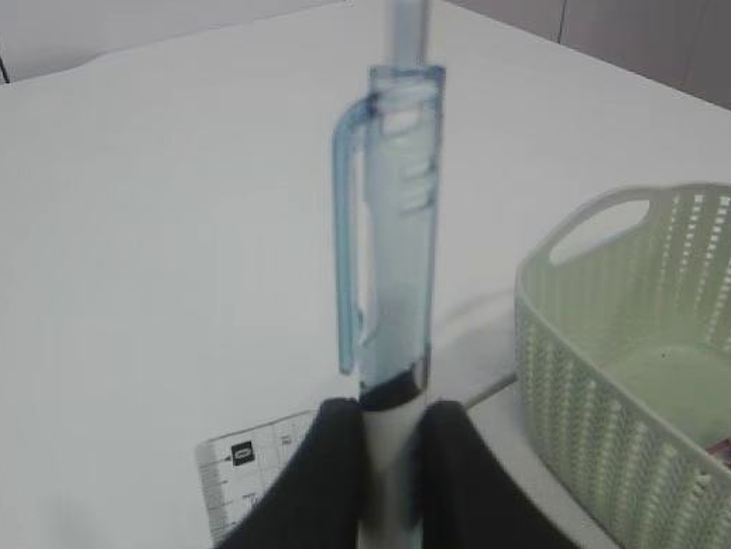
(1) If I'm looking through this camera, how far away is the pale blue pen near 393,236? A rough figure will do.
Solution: 4 inches
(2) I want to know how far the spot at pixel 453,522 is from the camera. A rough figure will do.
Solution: 3 inches
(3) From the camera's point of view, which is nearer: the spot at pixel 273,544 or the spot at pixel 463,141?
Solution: the spot at pixel 273,544
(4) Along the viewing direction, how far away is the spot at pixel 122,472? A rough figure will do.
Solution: 13 inches
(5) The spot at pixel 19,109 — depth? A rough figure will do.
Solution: 25 inches
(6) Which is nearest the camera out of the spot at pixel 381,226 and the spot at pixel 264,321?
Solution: the spot at pixel 381,226
